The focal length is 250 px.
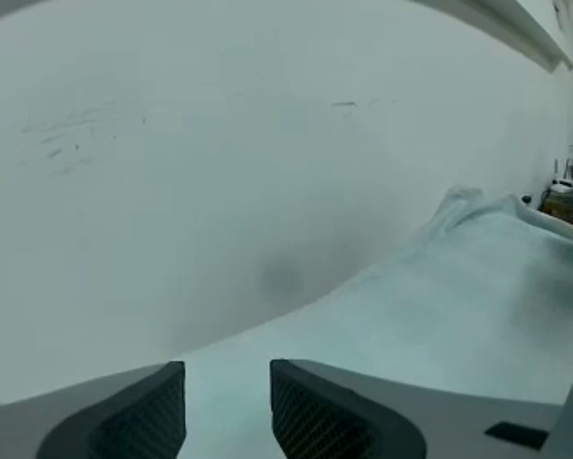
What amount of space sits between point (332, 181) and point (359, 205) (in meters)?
0.122

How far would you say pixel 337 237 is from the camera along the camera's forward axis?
723 millimetres

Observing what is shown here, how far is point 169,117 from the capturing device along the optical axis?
1.452ft

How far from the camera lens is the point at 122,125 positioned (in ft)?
1.320

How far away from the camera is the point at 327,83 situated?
0.587 m

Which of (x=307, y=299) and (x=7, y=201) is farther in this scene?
(x=307, y=299)

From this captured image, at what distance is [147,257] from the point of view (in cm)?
49.1

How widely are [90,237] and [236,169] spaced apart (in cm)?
34.7

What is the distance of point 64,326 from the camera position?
429 mm

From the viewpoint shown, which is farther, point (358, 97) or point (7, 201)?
point (358, 97)

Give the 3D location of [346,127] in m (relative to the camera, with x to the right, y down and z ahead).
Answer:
(0.159, -0.260, 0.644)

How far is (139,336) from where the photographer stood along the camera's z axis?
52.2 centimetres

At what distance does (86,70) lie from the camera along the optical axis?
1.113ft

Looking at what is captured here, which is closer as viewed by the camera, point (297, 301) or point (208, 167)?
point (208, 167)

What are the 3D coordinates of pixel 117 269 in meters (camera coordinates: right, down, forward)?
(-0.361, 0.086, 0.464)

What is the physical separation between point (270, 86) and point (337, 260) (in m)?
0.492

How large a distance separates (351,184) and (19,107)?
2.582 ft

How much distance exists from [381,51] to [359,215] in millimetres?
466

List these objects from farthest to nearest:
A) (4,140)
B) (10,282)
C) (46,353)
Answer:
(46,353), (10,282), (4,140)

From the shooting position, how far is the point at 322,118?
1.987 ft

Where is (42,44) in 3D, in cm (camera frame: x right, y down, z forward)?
(-43.0, -36.6, 27.9)

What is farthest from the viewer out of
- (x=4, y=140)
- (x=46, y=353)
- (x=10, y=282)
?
(x=46, y=353)

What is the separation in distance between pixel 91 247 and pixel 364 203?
70.6cm
